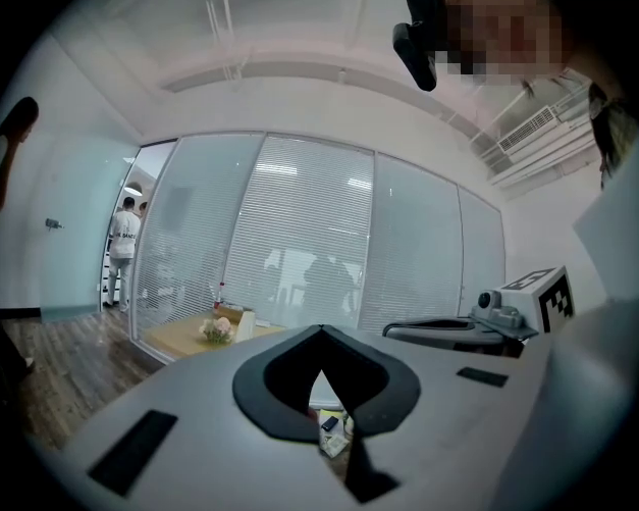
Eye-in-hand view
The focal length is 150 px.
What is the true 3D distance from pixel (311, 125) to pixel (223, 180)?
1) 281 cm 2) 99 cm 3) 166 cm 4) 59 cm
2
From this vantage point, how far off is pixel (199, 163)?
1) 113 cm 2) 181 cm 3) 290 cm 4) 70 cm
1
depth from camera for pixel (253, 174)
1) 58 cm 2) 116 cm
2
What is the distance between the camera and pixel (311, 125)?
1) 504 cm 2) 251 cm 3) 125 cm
3
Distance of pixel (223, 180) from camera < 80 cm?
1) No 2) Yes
1
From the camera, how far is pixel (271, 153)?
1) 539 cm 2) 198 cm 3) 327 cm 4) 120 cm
4
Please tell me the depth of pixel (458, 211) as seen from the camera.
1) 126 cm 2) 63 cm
1
